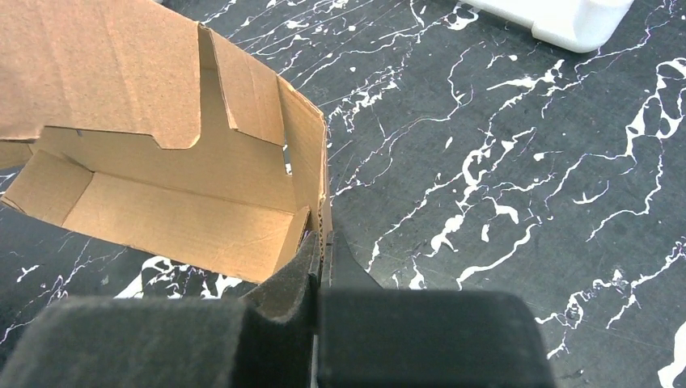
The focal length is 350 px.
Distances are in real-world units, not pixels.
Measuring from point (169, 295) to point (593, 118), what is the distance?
0.309 m

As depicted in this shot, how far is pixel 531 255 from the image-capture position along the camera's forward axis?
0.680ft

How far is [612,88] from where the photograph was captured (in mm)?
250

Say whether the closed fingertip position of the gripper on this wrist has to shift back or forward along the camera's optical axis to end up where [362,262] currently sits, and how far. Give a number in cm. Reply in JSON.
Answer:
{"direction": "forward", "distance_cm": 6.9}

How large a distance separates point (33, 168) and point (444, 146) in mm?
284

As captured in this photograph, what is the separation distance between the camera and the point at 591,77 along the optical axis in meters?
0.256

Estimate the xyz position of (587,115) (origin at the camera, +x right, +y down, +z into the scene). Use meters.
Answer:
(0.171, -0.058, 0.243)

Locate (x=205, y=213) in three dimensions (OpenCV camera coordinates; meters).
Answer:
(-0.093, 0.011, 0.237)

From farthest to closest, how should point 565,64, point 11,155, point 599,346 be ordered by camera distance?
point 565,64, point 11,155, point 599,346

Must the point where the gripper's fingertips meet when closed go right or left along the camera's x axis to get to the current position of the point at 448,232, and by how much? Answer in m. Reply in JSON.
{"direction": "right", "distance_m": 0.074}

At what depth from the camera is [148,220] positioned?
243 millimetres

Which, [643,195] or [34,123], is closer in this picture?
[34,123]

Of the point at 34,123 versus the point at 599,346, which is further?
the point at 599,346

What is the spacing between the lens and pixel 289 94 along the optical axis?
0.509 feet

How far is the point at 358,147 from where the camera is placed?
25.5 cm

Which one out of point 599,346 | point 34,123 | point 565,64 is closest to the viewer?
point 34,123

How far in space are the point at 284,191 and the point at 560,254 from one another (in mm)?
168

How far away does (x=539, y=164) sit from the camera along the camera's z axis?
23.1 cm

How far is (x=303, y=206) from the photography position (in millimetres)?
214

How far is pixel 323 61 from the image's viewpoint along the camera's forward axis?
29.6 centimetres

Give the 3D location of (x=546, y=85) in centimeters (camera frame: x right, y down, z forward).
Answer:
(15.0, -8.3, 25.8)

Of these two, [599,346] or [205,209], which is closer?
[599,346]

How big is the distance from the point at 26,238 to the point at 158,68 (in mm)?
240

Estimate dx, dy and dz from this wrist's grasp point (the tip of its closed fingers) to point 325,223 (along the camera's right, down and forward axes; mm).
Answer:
(0, -6, 2)

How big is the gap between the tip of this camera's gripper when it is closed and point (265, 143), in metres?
0.069

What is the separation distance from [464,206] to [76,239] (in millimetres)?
273

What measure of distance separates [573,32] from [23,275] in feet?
1.398
